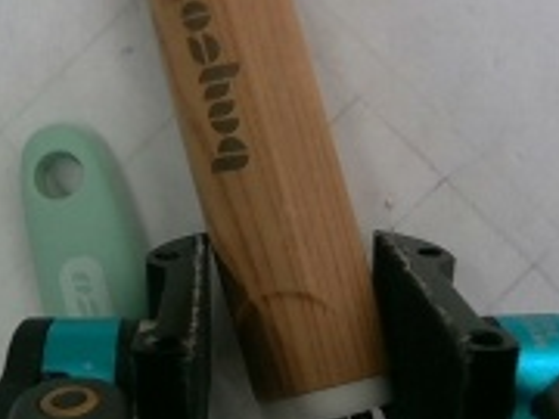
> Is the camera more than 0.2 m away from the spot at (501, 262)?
No.
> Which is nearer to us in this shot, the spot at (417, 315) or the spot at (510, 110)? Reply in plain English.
The nearer to the camera, of the spot at (417, 315) and the spot at (510, 110), is the spot at (417, 315).
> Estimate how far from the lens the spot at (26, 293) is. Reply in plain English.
In camera coordinates, the spot at (26, 293) has a depth of 0.109 m.
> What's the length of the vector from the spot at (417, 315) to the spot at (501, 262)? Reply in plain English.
Straight-line distance, the spot at (417, 315) to the spot at (501, 262): 0.036 m.
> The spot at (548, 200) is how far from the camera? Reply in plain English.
The estimated depth of the spot at (548, 200) from the camera is 0.110 m.
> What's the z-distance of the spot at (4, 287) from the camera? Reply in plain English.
The spot at (4, 287) lies at roughly 0.110 m from the camera.
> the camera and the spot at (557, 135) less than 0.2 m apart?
Yes.
